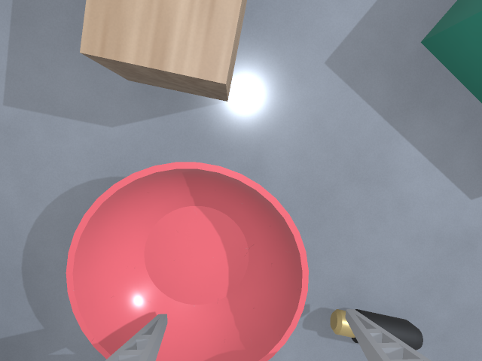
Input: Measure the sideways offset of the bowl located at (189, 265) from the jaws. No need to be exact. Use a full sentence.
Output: The lateral offset of the bowl from the gripper fingertips is 38 mm to the left.
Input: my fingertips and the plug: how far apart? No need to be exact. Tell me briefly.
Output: Measured from the fingertips, the plug is 74 mm away.
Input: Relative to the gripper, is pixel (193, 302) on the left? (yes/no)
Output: Yes
